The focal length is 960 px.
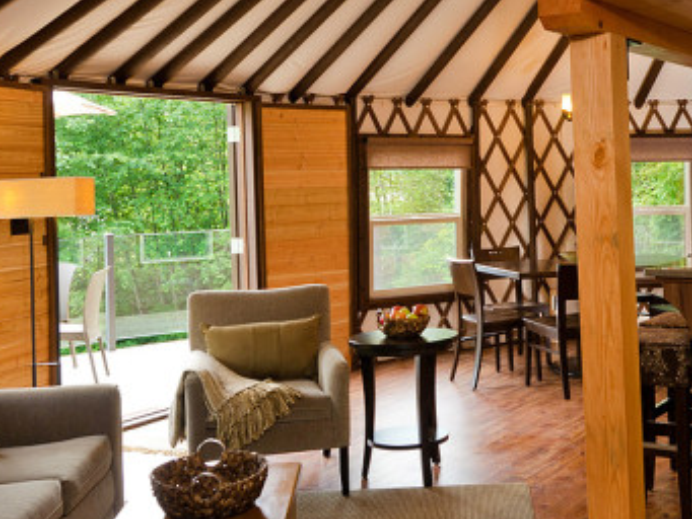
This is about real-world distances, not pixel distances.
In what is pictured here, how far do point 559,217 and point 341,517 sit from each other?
15.1 feet

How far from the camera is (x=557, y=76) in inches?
300

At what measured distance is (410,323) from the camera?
4.22 metres

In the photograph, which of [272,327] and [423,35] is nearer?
[272,327]

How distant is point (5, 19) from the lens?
4.65 m

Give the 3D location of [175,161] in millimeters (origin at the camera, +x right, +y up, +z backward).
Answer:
(-1809, 1096, -10863)

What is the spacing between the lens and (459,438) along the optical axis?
4.91 m

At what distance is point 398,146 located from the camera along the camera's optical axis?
281 inches

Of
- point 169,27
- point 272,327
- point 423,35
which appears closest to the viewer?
point 272,327

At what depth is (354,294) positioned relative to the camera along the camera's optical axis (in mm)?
7042

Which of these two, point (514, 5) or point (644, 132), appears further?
point (644, 132)

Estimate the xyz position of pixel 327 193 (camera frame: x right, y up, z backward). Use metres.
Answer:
(-0.11, 0.47, -6.82)

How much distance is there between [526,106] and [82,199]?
13.4 feet

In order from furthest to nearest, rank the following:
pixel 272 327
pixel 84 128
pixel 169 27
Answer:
pixel 84 128
pixel 169 27
pixel 272 327

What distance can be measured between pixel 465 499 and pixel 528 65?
13.9 feet

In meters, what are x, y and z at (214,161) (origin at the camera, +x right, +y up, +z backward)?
(-1.42, 1.11, -10.99)

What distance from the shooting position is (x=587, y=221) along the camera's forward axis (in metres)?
2.91

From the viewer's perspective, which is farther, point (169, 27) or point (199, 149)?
point (199, 149)

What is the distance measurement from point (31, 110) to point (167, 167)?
18.1 feet

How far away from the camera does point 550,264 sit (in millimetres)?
6163

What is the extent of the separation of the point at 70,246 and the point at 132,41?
3812mm

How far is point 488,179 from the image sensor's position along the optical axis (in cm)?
762

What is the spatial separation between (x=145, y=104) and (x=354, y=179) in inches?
179
